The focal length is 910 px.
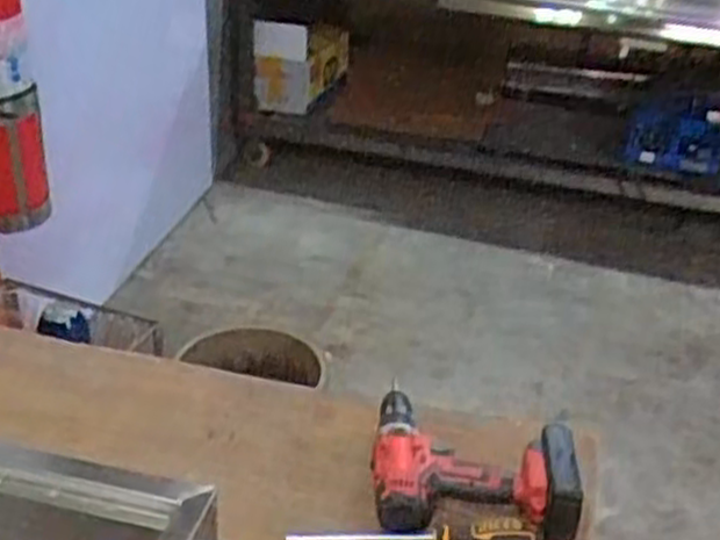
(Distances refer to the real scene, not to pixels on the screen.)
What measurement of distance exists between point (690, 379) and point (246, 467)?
67.31 inches

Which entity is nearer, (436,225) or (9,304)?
(9,304)

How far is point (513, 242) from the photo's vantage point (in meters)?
2.914

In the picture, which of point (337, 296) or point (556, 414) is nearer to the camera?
point (556, 414)

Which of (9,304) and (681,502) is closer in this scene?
(9,304)

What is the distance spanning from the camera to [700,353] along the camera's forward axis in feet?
8.056

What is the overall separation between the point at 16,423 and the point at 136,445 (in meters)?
0.154

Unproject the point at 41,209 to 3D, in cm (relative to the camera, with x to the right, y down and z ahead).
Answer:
(-67.0, -12.7, 190.2)

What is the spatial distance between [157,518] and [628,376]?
1928 millimetres

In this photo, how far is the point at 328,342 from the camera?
2359 mm

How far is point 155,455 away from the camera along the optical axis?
1.011m

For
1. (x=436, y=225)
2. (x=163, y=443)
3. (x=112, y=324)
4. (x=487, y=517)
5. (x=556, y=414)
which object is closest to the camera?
(x=487, y=517)

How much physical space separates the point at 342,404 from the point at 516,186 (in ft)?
6.485

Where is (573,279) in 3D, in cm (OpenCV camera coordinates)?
(66.0, 2.9, 280.8)

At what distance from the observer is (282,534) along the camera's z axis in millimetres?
888

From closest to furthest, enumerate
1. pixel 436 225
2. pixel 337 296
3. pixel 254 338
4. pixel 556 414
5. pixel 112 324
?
pixel 112 324
pixel 254 338
pixel 556 414
pixel 337 296
pixel 436 225

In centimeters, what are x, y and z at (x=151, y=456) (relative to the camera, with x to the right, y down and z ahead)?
(-23.3, 20.9, 101.0)

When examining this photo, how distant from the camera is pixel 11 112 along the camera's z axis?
172.4 cm

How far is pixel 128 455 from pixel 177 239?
1.699 m

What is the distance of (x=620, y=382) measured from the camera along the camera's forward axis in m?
2.303

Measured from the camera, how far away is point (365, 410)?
106.8 cm

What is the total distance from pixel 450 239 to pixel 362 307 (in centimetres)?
46.5

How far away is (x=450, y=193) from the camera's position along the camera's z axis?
2.948 m
